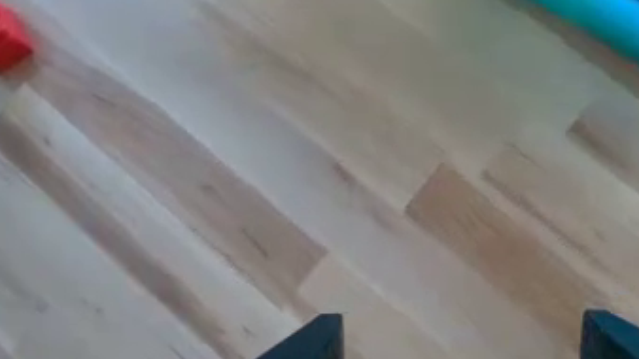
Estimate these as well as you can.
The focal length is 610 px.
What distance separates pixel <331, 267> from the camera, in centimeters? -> About 35.8 centimeters from the camera.
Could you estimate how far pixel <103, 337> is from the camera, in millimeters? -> Close to 389 millimeters.
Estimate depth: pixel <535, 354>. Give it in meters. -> Its depth is about 0.316 meters.
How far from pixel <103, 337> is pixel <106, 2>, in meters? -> About 0.217 meters.
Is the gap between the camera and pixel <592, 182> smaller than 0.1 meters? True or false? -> false
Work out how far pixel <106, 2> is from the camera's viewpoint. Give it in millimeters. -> I'd estimate 436 millimeters.
